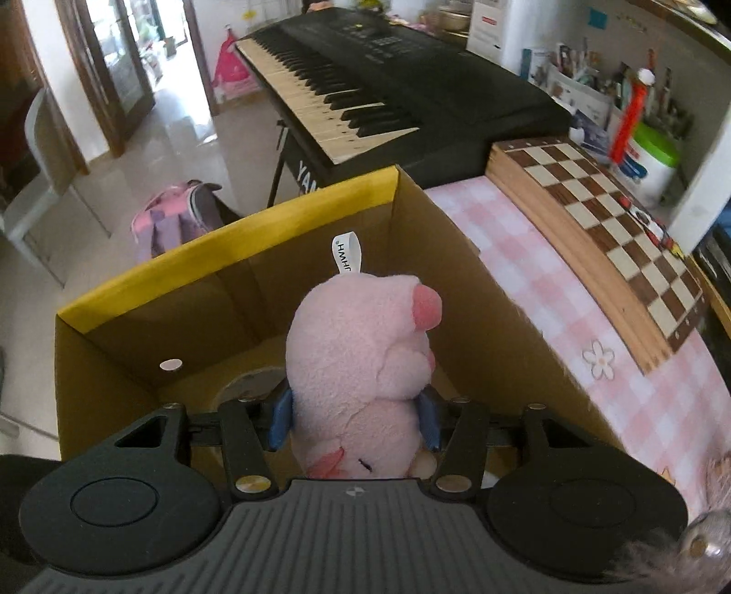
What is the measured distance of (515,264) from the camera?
293mm

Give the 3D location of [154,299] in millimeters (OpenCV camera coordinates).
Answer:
(-108, -3, 165)

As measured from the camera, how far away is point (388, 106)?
0.422 meters

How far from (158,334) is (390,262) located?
16.3 cm

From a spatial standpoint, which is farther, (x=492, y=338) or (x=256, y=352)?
(x=256, y=352)

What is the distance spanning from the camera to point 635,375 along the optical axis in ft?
0.742

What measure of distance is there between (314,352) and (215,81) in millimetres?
2476

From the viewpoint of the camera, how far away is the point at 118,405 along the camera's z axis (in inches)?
6.50

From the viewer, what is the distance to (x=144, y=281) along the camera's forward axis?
0.153m

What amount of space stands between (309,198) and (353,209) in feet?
0.094

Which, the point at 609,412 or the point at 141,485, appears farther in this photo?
the point at 609,412

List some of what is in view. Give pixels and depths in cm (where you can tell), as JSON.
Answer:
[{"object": "green-lidded tub", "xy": [653, 165]}, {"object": "pink plush pig", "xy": [360, 360], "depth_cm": 11.7}, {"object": "pink checked tablecloth", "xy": [539, 283], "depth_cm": 28.1}, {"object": "backpack", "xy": [178, 214], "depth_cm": 81.8}, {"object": "black keyboard", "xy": [389, 87], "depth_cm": 43.8}, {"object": "chessboard", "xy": [607, 214], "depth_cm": 27.0}]

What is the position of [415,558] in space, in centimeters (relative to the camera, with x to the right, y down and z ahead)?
(0.9, 3.8, 4.0)

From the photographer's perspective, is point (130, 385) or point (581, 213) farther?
point (581, 213)

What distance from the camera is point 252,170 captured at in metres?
1.577

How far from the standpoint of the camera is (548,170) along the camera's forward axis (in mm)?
304

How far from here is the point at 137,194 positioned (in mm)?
1567

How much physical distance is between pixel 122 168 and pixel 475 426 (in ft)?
8.039
